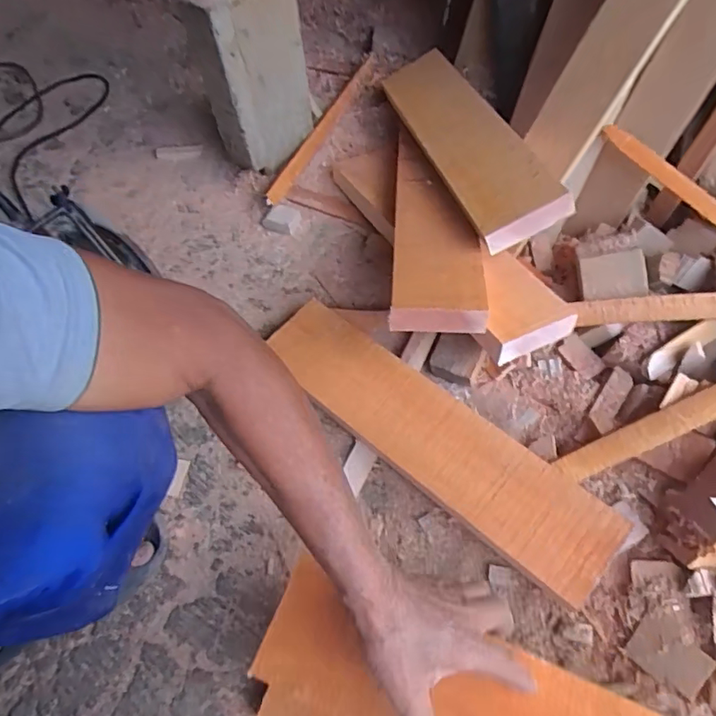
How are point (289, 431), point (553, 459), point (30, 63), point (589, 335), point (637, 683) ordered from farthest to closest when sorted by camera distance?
1. point (30, 63)
2. point (589, 335)
3. point (553, 459)
4. point (637, 683)
5. point (289, 431)

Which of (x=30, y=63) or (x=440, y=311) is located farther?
(x=30, y=63)

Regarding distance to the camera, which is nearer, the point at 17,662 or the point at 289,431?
the point at 289,431

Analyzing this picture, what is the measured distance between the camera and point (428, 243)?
712 millimetres

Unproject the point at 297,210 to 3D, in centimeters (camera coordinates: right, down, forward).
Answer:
(-9.7, -23.7, 86.4)

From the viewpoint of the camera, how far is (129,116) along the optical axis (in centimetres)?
103.4

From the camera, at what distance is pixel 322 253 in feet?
2.79

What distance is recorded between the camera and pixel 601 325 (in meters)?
0.67

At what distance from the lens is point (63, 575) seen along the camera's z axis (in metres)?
0.32

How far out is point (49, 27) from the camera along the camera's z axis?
3.722 ft

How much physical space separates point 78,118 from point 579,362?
1.00 m

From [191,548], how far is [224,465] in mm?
103

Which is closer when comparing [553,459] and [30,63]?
[553,459]

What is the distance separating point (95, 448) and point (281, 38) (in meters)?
0.73

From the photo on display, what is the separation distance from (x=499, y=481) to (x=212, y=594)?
0.34 metres

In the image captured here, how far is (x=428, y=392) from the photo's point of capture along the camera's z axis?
654mm

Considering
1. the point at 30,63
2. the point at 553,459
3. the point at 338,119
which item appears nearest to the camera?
the point at 553,459

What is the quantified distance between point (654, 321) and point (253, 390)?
1.748ft

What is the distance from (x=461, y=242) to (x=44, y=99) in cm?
90.9

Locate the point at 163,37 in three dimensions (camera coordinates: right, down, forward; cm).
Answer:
(-41.1, -67.8, 113.2)

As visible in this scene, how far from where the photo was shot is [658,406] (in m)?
0.61

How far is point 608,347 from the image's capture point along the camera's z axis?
68.8cm

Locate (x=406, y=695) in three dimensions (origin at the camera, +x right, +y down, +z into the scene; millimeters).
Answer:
(35, 246, 390)
